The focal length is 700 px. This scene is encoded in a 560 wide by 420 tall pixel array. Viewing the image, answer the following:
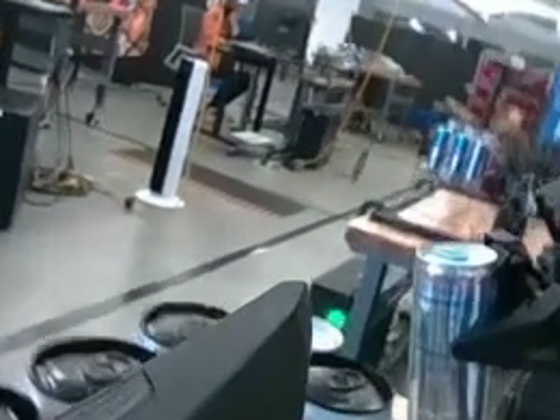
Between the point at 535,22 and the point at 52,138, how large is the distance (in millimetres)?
3537

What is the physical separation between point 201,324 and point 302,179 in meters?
5.57

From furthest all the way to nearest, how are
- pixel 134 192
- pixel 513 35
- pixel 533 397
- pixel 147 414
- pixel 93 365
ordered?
pixel 513 35 > pixel 134 192 > pixel 533 397 > pixel 93 365 > pixel 147 414

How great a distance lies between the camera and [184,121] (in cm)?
446.8

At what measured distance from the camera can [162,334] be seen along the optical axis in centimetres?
34.8

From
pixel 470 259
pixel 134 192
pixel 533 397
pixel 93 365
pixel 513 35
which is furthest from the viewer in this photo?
pixel 513 35

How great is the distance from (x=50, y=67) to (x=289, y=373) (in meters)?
4.93

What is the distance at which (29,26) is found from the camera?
4.63m

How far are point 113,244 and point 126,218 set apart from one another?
41.5 centimetres

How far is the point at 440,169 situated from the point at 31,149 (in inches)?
86.53

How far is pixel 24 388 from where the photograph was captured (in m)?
0.28

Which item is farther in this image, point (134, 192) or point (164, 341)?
point (134, 192)

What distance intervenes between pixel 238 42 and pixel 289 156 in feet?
3.33

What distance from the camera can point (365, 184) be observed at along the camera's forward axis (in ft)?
19.82

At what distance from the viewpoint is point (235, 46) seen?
576.8cm

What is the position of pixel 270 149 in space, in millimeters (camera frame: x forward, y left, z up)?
(6069, 53, 512)

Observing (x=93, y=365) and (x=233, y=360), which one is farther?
(x=93, y=365)

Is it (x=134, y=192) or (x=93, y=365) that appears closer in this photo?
(x=93, y=365)

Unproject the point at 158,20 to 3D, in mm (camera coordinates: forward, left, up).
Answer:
(5762, 911, 1486)

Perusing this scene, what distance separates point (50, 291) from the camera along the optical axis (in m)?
3.12

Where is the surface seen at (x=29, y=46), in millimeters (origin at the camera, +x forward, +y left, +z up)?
(4662, 1484, 1003)

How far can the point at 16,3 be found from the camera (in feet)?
13.98

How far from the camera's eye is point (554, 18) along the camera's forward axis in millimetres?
5079
